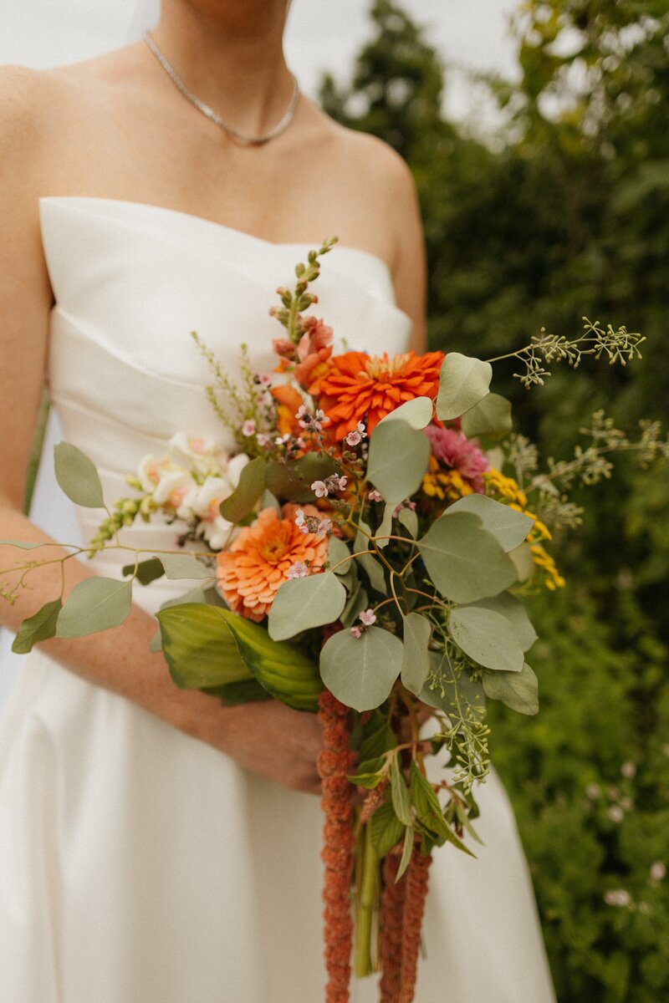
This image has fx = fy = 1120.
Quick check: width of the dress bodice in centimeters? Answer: 27.7
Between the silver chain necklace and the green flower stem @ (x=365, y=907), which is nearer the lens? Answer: green flower stem
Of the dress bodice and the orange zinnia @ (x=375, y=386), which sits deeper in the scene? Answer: dress bodice
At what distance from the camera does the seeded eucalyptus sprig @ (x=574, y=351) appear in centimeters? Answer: 66.2
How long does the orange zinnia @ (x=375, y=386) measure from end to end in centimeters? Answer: 8.0
